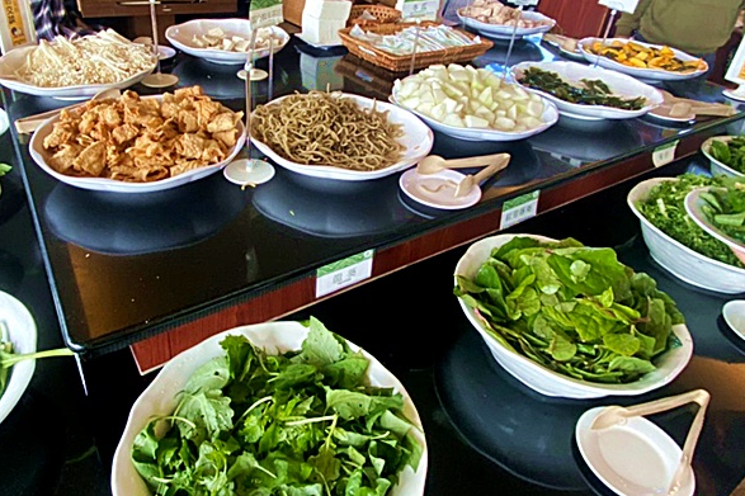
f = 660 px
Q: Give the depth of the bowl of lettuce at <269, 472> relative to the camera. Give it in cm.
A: Around 64.3 centimeters
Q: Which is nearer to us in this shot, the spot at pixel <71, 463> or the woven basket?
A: The spot at pixel <71, 463>
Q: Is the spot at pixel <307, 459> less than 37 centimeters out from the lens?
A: No
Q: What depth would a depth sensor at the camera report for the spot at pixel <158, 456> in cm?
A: Around 66.5 centimeters
